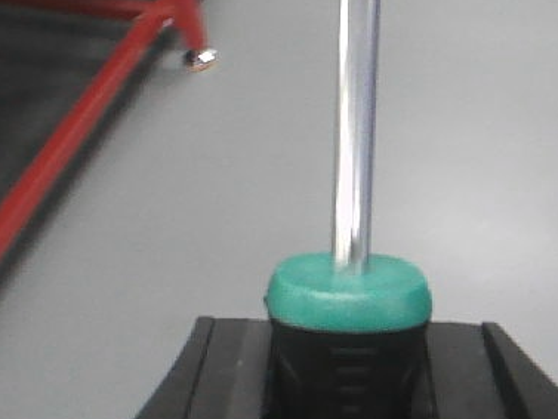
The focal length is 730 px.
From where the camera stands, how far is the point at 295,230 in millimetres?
1486

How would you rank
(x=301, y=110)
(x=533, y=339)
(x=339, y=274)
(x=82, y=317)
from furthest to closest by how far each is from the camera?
(x=301, y=110) → (x=82, y=317) → (x=533, y=339) → (x=339, y=274)

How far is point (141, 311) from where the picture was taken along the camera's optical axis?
142.3cm

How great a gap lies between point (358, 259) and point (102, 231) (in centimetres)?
149.3

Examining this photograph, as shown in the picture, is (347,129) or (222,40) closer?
(347,129)

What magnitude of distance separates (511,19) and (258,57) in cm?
65.2

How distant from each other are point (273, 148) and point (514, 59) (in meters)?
0.626

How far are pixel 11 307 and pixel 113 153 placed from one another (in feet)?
1.345

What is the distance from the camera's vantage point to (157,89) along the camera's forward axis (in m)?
1.818

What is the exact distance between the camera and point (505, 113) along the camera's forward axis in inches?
63.24

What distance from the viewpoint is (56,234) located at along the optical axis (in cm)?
157.2

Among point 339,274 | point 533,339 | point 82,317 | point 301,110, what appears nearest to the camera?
point 339,274

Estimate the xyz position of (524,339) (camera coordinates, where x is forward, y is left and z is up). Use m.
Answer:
(1.264, -0.432, -0.230)

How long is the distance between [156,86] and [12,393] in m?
0.795

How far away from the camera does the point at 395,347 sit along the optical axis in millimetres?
107

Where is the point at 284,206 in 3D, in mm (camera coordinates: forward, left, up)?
(1530, -13, 6)

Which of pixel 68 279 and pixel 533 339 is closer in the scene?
pixel 533 339

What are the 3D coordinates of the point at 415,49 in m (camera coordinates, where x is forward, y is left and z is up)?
(1.784, -0.338, 0.399)

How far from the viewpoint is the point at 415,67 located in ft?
5.713

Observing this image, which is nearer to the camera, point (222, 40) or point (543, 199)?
point (543, 199)

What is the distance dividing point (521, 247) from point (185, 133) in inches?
31.33

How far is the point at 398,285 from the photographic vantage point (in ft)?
0.358

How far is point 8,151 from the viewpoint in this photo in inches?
68.94
